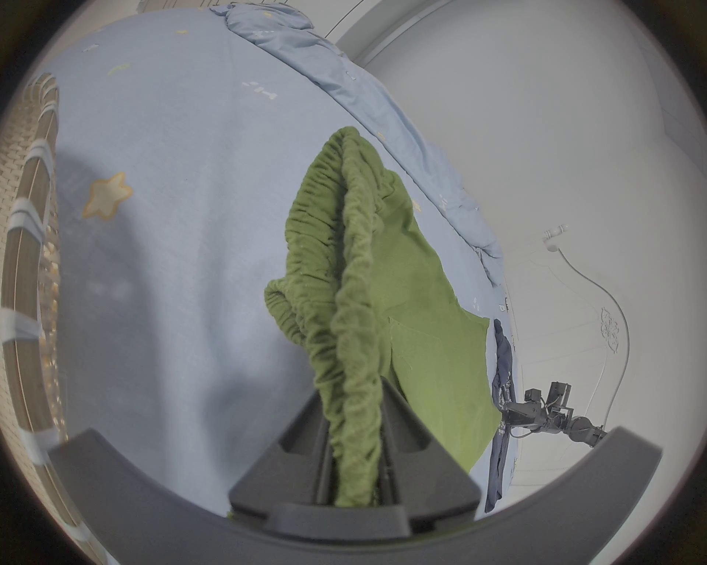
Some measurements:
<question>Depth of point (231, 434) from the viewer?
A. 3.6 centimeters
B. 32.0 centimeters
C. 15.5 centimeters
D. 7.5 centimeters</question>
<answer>D. 7.5 centimeters</answer>
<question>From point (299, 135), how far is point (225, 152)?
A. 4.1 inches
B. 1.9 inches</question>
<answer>A. 4.1 inches</answer>
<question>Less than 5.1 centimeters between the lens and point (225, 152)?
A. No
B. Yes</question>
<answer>A. No</answer>
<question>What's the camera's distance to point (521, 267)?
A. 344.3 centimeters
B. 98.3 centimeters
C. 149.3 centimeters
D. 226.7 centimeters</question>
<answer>B. 98.3 centimeters</answer>
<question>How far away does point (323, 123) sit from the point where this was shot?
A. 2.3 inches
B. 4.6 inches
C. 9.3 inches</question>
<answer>C. 9.3 inches</answer>
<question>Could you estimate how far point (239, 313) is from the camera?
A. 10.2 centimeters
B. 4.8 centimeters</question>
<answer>A. 10.2 centimeters</answer>
